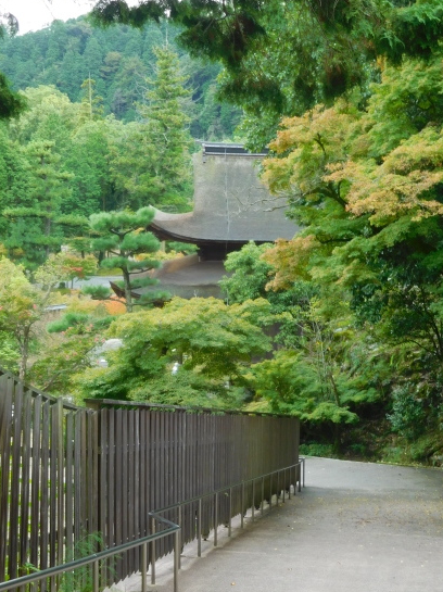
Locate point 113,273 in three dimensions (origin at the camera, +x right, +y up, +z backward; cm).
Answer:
(-672, 142, -5254)

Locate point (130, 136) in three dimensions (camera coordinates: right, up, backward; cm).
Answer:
(-570, 1002, -5320)

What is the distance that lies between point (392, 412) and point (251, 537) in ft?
57.2

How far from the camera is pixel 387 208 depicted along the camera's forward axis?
46.2 feet

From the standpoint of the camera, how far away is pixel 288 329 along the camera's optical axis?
28.3 meters

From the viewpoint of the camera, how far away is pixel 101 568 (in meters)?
5.72

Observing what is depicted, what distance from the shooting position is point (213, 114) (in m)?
68.9

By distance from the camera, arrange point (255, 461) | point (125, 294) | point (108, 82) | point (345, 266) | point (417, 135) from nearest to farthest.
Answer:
point (255, 461) → point (417, 135) → point (345, 266) → point (125, 294) → point (108, 82)

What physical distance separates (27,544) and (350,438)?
23.3 m

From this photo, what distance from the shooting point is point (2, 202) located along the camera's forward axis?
45.0m

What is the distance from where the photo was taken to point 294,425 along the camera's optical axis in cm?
1539

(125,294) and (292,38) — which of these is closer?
(292,38)

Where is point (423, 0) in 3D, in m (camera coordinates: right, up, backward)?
(3.19, 4.66, -13.43)

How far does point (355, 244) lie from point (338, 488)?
4.81 m

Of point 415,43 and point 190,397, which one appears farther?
point 190,397

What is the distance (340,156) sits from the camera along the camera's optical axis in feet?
56.7

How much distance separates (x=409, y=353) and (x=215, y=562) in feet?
61.6

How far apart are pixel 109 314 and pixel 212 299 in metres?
14.2

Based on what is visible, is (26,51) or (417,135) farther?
(26,51)

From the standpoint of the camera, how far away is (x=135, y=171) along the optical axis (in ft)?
177

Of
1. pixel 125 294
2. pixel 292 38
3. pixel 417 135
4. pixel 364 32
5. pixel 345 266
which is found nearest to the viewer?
pixel 364 32

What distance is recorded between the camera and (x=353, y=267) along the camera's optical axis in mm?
16332

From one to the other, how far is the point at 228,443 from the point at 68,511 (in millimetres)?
4788
